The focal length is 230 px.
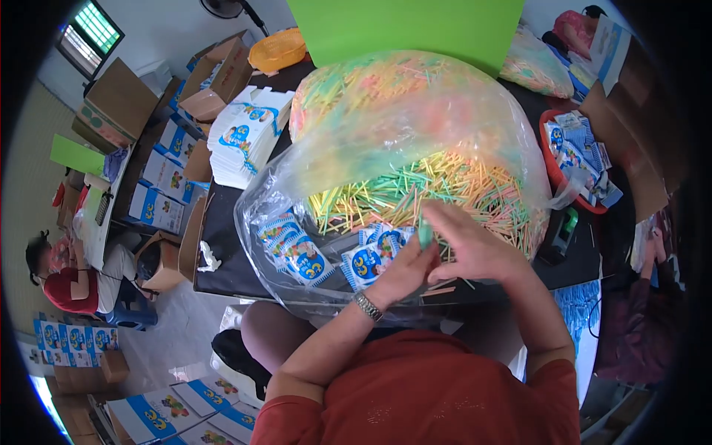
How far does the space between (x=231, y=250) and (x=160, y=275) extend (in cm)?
90.2

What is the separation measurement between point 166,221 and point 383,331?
1.47 metres

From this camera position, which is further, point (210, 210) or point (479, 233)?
point (210, 210)

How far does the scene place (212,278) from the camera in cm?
48.0

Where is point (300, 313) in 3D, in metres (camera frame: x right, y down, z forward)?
(-0.091, 0.164, 0.416)

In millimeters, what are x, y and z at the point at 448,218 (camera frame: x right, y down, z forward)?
(131, -15, 273)

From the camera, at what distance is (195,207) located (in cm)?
85.5

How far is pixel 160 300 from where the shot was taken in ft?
3.78

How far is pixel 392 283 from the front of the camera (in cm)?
30.2

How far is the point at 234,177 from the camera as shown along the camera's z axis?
52.7 centimetres

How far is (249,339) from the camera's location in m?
0.39

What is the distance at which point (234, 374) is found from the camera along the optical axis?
61.5 cm

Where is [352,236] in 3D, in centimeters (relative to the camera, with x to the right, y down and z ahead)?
(1.0, 1.4, 45.0)

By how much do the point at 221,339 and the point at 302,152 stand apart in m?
0.62

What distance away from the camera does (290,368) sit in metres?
0.28

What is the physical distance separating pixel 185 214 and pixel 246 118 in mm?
1155

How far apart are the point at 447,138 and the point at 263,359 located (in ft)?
1.88

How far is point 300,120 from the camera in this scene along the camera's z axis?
448mm

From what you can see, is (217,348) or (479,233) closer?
(479,233)

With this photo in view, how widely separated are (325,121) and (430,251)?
307mm
